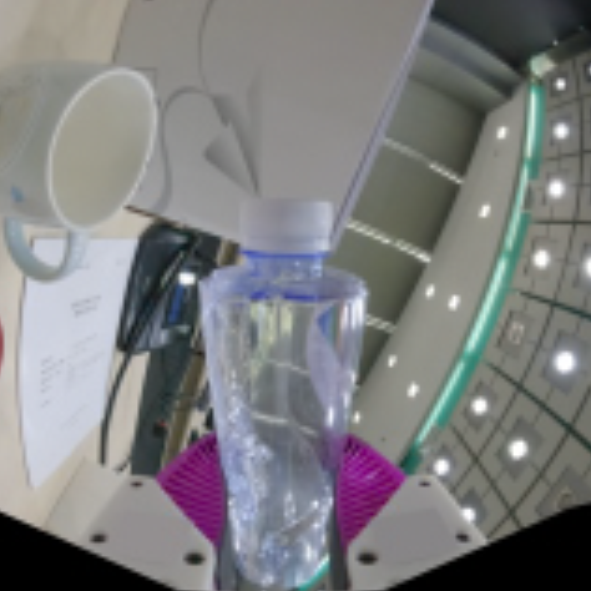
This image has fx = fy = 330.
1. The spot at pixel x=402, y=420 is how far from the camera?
It's 3.82 metres away.
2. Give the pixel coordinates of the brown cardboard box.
I can't tell, because I don't see any brown cardboard box.
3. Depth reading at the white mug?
The camera is 0.14 metres from the white mug.
